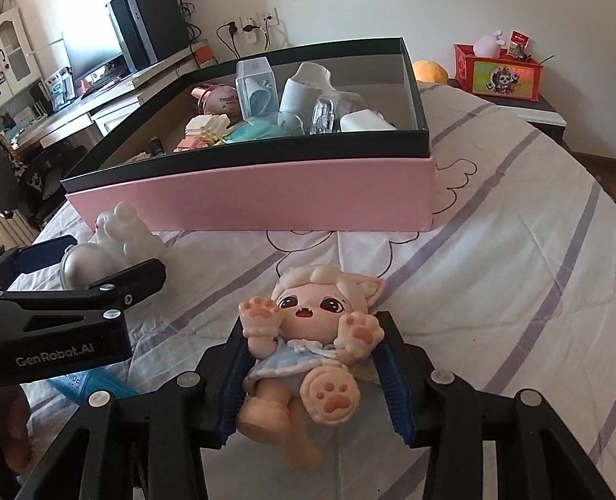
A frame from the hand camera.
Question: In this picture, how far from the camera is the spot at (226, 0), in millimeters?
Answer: Close to 988 millimeters.

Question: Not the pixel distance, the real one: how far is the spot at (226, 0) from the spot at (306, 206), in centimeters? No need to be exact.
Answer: Somewhere around 139 centimeters.

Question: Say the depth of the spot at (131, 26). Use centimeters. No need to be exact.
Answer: The depth is 83 centimeters.

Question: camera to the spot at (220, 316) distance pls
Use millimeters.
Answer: 147 millimeters or so.

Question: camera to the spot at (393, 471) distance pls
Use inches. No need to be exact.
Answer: 3 inches or so.

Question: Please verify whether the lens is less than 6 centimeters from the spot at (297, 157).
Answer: no

